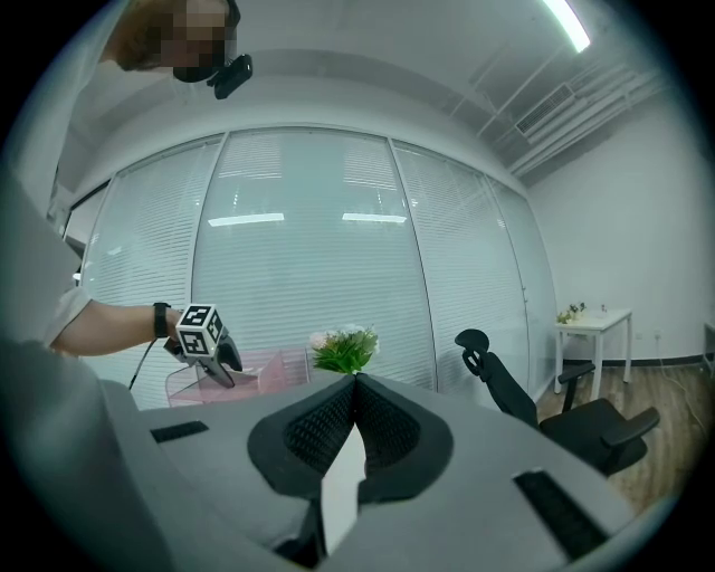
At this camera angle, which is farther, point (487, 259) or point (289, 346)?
point (487, 259)

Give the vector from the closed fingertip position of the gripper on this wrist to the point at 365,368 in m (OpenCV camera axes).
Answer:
(0.040, 0.298, 0.569)

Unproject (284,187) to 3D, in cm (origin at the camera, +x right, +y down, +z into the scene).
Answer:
(-37.1, -49.6, 74.0)

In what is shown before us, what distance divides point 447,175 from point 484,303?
1.024m

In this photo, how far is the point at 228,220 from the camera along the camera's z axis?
638mm

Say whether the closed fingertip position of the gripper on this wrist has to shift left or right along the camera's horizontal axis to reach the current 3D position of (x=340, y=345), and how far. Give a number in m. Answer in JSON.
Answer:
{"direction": "left", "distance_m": 0.052}

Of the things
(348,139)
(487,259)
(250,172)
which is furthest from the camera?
(487,259)

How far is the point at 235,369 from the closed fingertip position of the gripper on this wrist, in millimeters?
424

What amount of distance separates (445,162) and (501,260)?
3.139 feet

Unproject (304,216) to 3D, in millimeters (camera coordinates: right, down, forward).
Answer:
(-251, -325, 737)

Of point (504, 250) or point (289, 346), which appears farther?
point (504, 250)

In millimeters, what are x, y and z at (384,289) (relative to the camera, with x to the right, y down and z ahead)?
(123, 20, 772)

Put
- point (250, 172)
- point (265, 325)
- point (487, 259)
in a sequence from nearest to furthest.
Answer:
point (265, 325) → point (250, 172) → point (487, 259)

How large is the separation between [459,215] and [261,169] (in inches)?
50.84

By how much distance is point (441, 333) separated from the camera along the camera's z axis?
817 mm

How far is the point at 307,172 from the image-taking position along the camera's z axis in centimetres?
79.0

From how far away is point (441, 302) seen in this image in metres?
0.853

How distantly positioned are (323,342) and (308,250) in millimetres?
398

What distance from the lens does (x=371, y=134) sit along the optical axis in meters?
0.986

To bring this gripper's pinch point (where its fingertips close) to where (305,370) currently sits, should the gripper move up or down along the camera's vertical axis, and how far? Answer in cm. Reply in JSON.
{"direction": "down", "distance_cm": 26.5}

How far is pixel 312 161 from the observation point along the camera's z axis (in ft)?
2.665

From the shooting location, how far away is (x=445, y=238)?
95.6 centimetres

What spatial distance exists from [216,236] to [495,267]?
174.3 centimetres

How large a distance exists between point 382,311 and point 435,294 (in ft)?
1.055

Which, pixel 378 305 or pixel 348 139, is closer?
pixel 378 305

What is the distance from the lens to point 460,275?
93.4 cm

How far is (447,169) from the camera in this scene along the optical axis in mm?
1158
